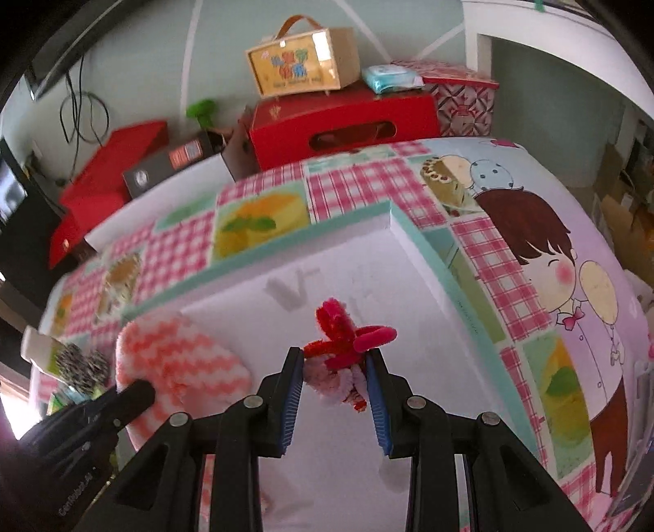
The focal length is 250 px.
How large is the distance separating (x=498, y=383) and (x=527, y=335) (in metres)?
0.064

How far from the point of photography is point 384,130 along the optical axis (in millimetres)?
363

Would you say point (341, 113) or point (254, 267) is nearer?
point (254, 267)

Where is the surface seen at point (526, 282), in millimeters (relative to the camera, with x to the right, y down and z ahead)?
(165, -5, 166)

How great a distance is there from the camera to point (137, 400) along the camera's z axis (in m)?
0.112

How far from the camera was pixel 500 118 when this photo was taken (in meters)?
0.532

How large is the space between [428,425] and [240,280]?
194 mm

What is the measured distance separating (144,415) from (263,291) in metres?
0.140

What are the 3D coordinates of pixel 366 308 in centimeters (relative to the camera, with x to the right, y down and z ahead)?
(2.5, 1.4, 18.4)

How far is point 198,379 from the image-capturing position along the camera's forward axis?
151 millimetres

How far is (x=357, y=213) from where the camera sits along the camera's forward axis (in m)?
0.206

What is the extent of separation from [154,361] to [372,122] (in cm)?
43.9

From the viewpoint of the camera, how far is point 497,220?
0.666 feet

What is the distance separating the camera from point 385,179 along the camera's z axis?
0.260m

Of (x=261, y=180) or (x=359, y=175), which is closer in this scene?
(x=359, y=175)

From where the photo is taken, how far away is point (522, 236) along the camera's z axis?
18.7 centimetres

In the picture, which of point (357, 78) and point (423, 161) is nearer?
point (423, 161)

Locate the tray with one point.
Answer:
(425, 246)
